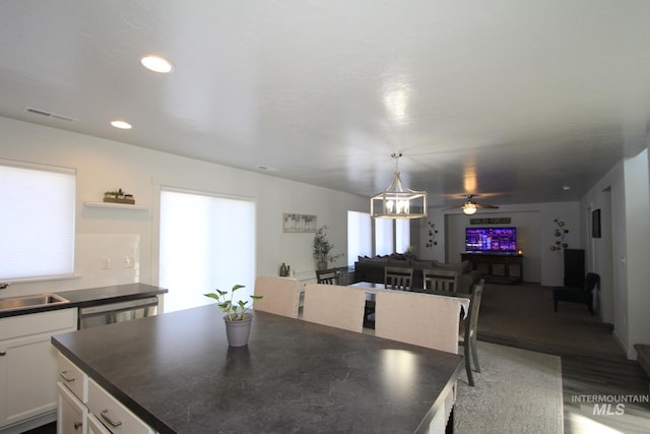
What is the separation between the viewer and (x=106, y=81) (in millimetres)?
2020

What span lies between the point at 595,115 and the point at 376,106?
1802mm

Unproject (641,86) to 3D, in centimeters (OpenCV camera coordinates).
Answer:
(205, -84, 203)

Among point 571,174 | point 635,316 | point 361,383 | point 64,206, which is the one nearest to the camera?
point 361,383

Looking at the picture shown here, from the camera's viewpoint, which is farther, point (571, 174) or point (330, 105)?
point (571, 174)

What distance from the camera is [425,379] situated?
1181 mm

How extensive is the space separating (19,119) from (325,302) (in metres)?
3.09

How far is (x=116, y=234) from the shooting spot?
3363 millimetres

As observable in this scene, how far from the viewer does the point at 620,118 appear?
259cm

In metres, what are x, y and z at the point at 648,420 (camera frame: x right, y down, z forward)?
(2.64, 1.66, 2.55)

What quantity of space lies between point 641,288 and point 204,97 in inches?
204

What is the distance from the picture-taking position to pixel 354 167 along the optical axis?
454 cm

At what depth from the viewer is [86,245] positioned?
3135 millimetres

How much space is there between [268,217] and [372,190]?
2726 mm

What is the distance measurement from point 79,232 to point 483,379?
4356 millimetres

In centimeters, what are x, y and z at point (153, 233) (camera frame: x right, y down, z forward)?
(-202, 19, 370)

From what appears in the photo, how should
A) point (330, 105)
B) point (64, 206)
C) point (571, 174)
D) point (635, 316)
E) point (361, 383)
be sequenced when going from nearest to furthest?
1. point (361, 383)
2. point (330, 105)
3. point (64, 206)
4. point (635, 316)
5. point (571, 174)

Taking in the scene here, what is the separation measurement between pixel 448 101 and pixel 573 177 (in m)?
4.39

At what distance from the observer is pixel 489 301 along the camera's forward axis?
698 cm

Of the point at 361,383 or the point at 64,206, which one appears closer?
the point at 361,383

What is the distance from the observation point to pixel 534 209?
950 cm

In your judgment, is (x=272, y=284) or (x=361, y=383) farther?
(x=272, y=284)

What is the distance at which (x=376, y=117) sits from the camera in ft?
8.53
